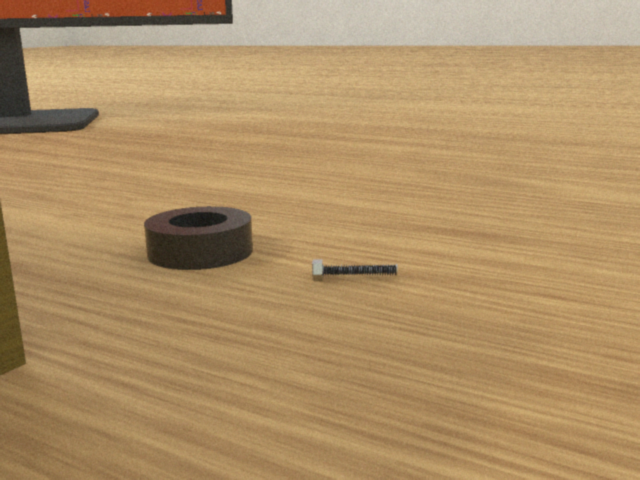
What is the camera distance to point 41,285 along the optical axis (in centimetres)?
34.5

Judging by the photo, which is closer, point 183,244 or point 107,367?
point 107,367

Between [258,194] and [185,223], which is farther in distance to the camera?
[258,194]

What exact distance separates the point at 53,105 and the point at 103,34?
3.710 metres

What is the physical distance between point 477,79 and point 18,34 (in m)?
0.911

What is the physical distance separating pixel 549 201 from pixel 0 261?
0.360 metres

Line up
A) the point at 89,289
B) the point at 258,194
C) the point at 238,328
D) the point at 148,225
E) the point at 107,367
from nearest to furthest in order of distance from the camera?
the point at 107,367 < the point at 238,328 < the point at 89,289 < the point at 148,225 < the point at 258,194

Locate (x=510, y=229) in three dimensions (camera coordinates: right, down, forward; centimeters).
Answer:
(11.4, -0.6, 42.1)

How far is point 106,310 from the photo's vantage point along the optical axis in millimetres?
313

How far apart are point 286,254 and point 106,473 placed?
0.198 metres

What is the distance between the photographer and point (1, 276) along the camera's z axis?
25.1cm

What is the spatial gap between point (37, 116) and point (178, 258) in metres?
0.650

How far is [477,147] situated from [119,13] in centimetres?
49.4

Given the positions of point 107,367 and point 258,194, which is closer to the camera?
point 107,367

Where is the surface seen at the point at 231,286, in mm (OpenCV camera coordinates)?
(-43, 22, 339)

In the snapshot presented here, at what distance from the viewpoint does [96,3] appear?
2.896 ft

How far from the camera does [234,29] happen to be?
400.2cm

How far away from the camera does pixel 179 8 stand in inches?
35.41

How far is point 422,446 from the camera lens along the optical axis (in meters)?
0.209

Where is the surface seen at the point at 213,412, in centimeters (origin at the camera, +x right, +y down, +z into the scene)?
(-3.5, 5.6, 22.9)

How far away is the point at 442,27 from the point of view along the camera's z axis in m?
3.376

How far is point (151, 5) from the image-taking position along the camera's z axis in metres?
0.893

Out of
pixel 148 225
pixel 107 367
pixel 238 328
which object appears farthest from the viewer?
pixel 148 225
